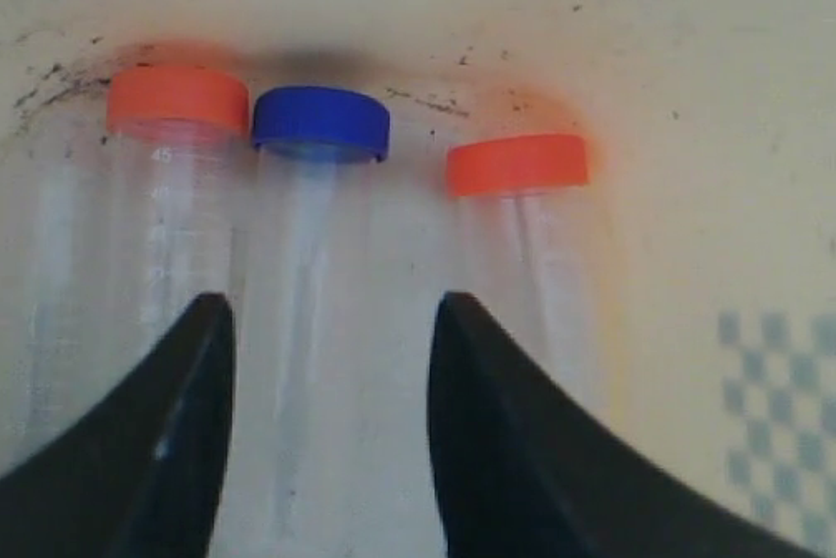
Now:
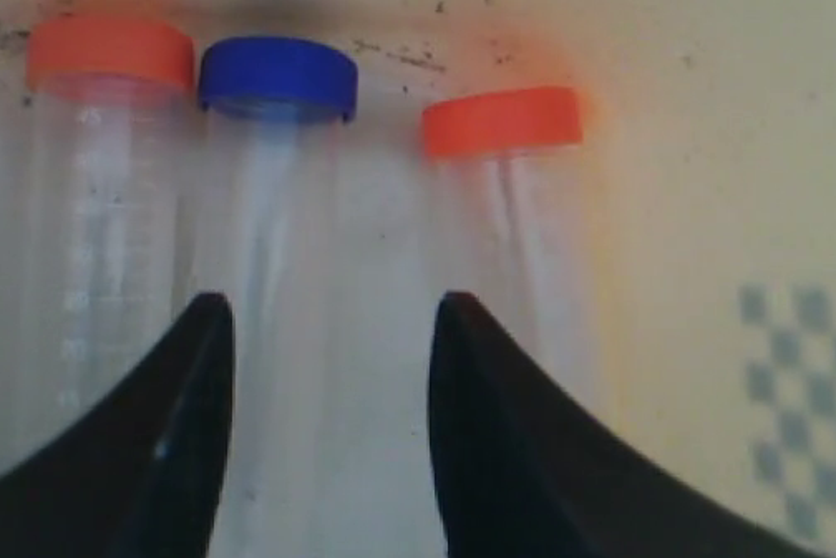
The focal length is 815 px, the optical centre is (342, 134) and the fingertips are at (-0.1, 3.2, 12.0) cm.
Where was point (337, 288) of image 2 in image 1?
[371, 311]
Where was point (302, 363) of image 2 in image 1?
[340, 379]
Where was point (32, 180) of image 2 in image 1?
[109, 210]
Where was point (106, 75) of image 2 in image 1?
[174, 120]
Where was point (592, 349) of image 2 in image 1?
[597, 367]
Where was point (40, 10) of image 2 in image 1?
[119, 62]
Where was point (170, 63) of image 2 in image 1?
[227, 110]
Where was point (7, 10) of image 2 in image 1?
[92, 62]
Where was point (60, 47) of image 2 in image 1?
[136, 95]
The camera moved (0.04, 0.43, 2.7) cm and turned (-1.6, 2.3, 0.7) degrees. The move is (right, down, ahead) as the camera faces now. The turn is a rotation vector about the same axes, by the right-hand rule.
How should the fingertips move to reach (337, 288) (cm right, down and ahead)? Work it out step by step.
In image 1: (371, 311)
Lens distortion: small
Without the rotation = (371, 311) rotated by (1.6, -2.3, -0.7) degrees = (340, 287)
Shift in x = 340 - 337 = 3 px, too small to triangulate
Estimated depth ≈ 18.4 cm
Right of the camera = (x - centre x) · depth / focal length = (337 - 342) · 18.4 / 815 = -0.1 cm
Down from the camera = (y - centre y) · depth / focal length = (288 - 134) · 18.4 / 815 = 3.5 cm
From the fingertips = (right, down, depth) - fingertips = (-0.1, 3.5, 18.4) - (-0.1, 3.2, 12.0) = (0.0, 0.3, 6.4) cm
Between the fingers? no
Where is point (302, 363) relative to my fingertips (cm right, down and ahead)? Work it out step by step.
In image 1: (340, 379)
Lens distortion: small
Without the rotation = (340, 379) rotated by (1.6, -2.3, -0.7) degrees = (310, 355)
Shift in x = 310 - 302 = 8 px, too small to triangulate
Estimated depth ≈ 18.0 cm
Right of the camera = (x - centre x) · depth / focal length = (302 - 342) · 18.0 / 815 = -0.9 cm
Down from the camera = (y - centre y) · depth / focal length = (363 - 134) · 18.0 / 815 = 5.1 cm
From the fingertips = (right, down, depth) - fingertips = (-0.9, 5.1, 18.0) - (-0.1, 3.2, 12.0) = (-0.8, 1.9, 6.0) cm
Between the fingers? no
